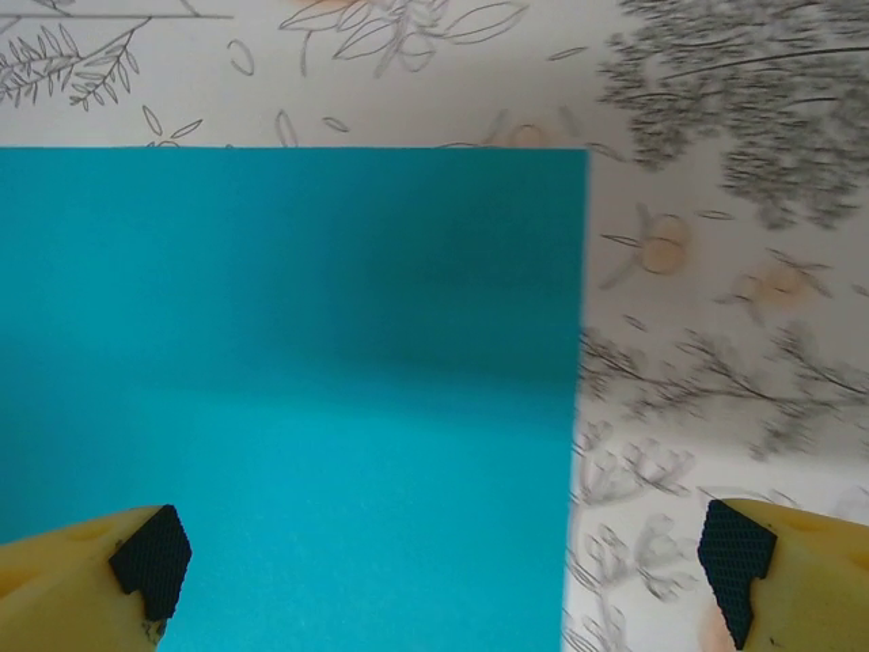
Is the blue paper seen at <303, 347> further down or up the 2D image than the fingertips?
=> up
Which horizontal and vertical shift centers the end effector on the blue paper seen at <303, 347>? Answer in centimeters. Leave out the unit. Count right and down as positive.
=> [-3.7, -0.6]
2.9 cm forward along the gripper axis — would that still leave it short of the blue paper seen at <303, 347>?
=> yes
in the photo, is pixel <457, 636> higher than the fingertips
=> no
